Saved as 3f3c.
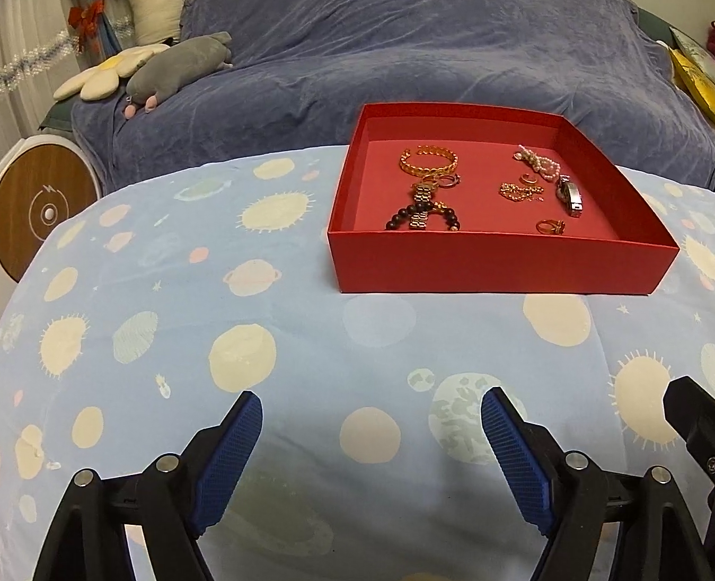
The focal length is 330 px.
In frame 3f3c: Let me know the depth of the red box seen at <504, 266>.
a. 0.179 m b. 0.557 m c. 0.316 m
a.
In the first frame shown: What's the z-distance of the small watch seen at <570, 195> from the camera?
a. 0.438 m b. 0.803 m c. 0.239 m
c.
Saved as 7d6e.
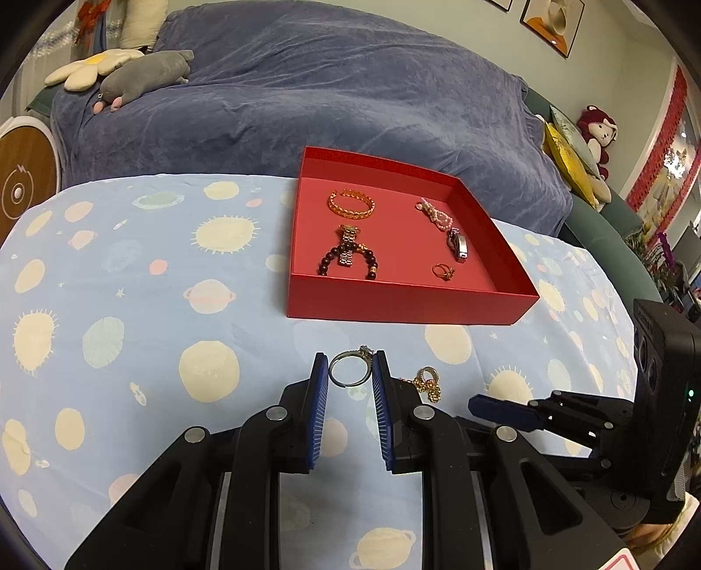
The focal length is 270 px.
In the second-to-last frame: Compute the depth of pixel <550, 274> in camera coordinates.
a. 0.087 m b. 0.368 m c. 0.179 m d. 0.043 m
c.
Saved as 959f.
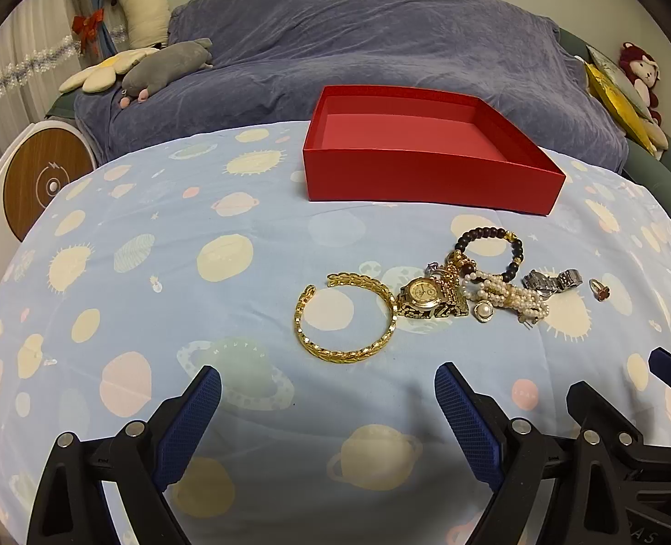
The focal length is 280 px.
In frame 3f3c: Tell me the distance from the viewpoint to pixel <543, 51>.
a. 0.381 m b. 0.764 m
b.
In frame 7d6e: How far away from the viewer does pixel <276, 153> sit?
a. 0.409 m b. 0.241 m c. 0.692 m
c.
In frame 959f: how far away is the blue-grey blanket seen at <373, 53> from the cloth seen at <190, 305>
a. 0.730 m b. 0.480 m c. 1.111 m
c.
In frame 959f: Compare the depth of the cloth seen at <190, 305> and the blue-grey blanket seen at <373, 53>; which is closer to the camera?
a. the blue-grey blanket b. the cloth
b.
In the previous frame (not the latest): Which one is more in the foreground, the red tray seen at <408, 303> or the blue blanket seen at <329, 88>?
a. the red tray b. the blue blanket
a.
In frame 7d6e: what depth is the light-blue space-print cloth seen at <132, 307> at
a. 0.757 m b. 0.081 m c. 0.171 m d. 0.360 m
c.
